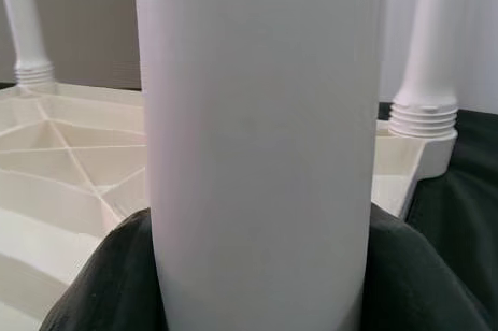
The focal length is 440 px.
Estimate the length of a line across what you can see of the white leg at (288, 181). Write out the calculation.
True size ≈ 3.4 cm
Edges: (150, 181), (371, 181)
Size in the image = 371 − 150 = 221 px
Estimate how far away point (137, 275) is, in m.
0.07
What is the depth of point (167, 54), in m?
0.06
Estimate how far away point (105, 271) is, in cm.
6.7
